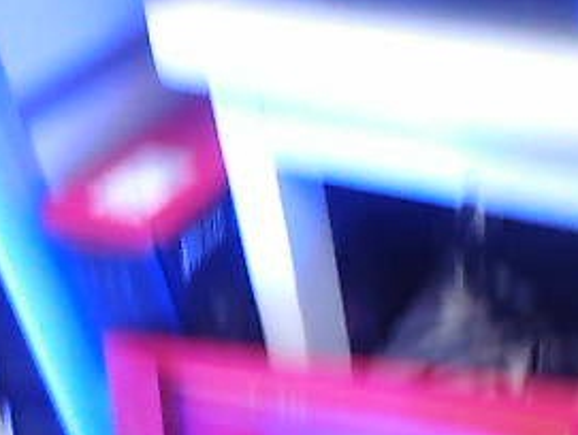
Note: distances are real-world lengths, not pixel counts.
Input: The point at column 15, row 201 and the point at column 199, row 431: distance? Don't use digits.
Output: Twenty-one centimetres.
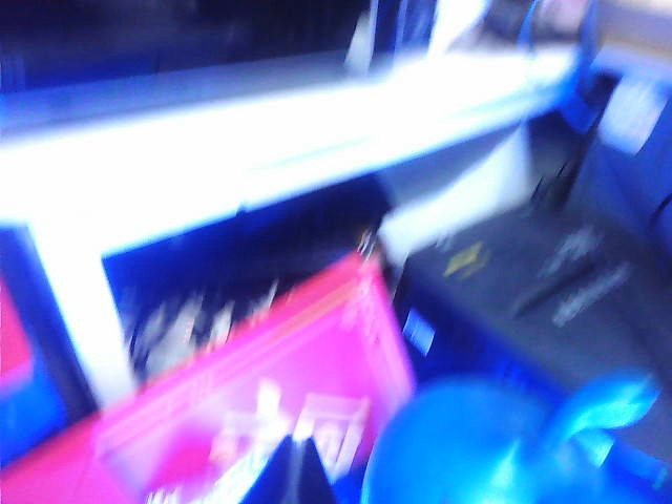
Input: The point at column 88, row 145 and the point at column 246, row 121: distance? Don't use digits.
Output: Twelve centimetres.
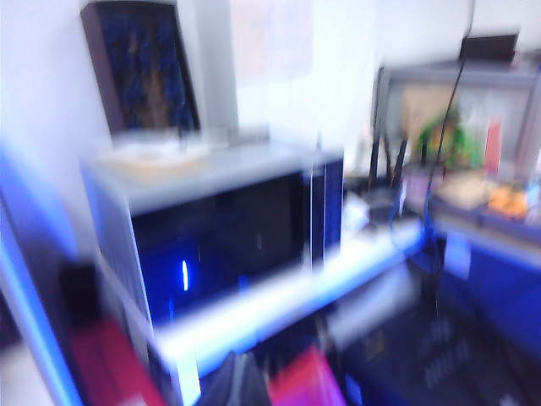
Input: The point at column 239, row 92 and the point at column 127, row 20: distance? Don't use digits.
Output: Thirty-three centimetres.
